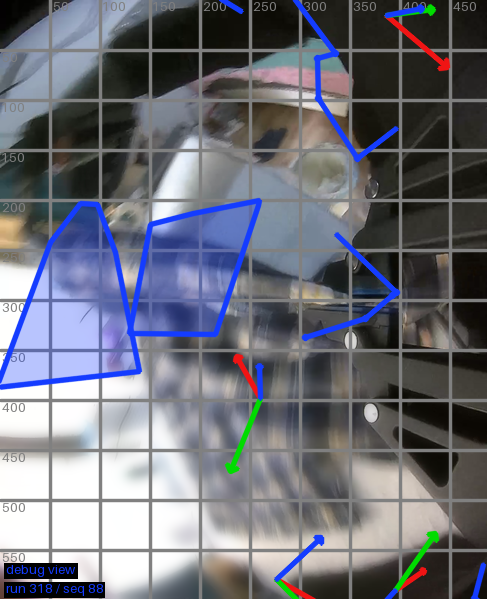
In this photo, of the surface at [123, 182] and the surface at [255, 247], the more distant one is the surface at [123, 182].
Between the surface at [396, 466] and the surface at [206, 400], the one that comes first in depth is the surface at [396, 466].
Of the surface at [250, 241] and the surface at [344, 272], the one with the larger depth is the surface at [250, 241].
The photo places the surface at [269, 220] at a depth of 0.204 metres.
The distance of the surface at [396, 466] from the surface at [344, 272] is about 0.151 metres.
